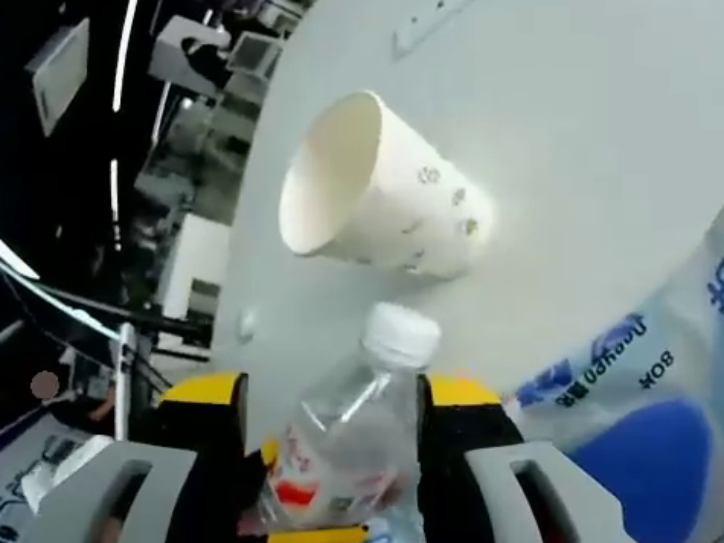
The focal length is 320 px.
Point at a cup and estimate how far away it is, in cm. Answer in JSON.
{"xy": [372, 197], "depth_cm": 9.6}
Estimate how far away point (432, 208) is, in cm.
11.2
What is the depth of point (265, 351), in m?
0.312
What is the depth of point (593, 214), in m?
0.095
